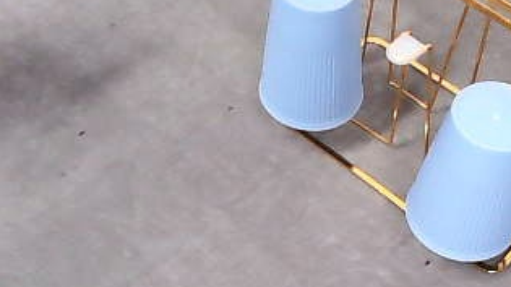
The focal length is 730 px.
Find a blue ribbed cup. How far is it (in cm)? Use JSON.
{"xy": [310, 86], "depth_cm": 52.6}
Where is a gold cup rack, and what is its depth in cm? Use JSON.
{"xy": [484, 5], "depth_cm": 48.6}
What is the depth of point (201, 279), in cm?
53.4
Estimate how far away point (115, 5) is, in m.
0.669
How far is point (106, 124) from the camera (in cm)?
59.9
